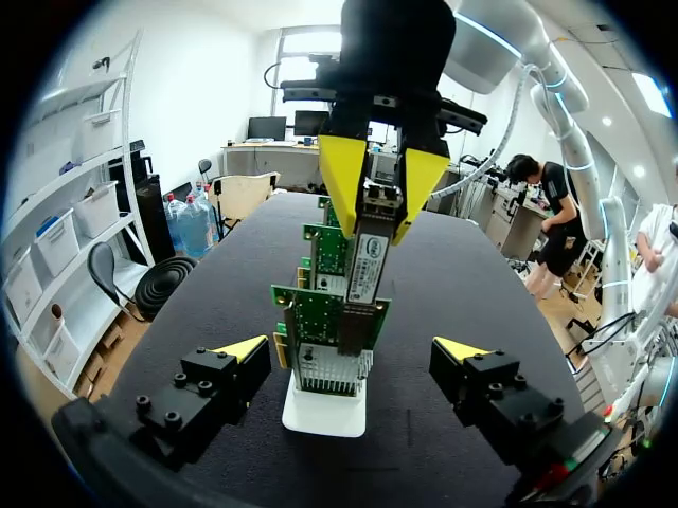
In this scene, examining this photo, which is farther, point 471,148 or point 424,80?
point 471,148

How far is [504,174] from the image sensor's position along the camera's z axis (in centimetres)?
161.4

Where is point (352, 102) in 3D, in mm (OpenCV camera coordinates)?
(2, -103, 120)

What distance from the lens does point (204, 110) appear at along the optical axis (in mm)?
1681

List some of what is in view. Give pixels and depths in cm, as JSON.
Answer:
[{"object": "slim silver optical module", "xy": [366, 270], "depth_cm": 10.5}]

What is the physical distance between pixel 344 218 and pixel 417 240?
0.44m

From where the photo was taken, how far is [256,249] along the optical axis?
1.331ft

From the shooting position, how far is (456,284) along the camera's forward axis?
38.9 cm

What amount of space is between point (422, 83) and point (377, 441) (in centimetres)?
31.0

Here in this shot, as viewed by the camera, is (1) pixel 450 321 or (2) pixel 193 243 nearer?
(1) pixel 450 321

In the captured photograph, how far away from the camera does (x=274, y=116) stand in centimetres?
252.0

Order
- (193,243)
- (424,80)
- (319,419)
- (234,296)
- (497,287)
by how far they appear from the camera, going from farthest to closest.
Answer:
(193,243)
(497,287)
(234,296)
(319,419)
(424,80)

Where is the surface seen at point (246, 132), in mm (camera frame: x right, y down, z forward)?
(-1511, -1848, 2634)

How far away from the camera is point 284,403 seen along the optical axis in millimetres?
183

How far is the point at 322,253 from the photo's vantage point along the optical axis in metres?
0.19

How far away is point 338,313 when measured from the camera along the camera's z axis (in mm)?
123

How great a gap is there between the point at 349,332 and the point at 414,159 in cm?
10.8

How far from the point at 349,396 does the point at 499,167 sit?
231.4 cm
